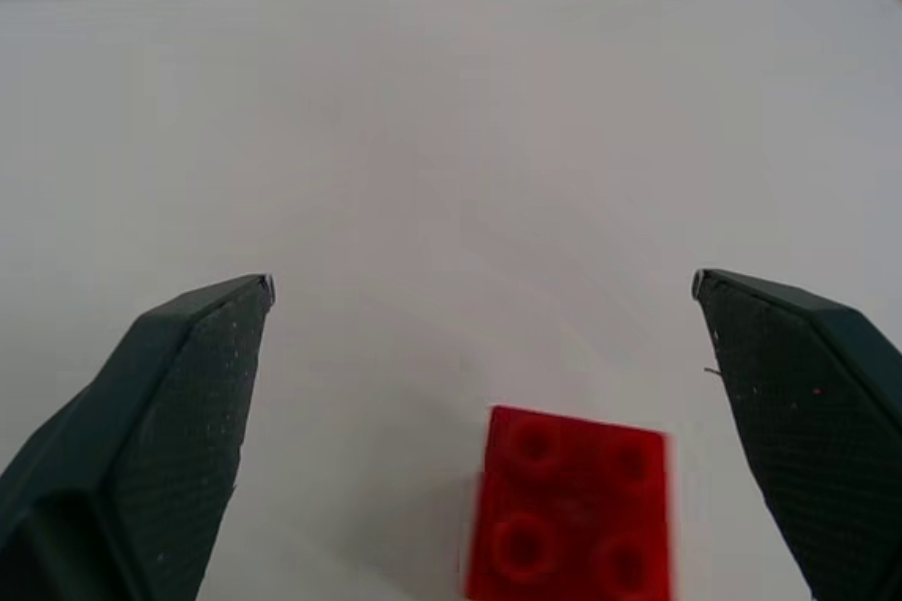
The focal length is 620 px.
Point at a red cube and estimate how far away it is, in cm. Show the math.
Pixel: (570, 510)
Opposite edges: (477, 504), (669, 532)
Span in the image = √((669 - 477)² + (532 - 504)²) = 194 px
Physical span ≈ 3.1 cm
Distance = focal length · physical span / span in the image = 620 · 3.1 / 194 = 9.9 cm
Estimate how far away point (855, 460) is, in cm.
6.5
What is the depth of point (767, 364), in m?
0.082
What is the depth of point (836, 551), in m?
0.068
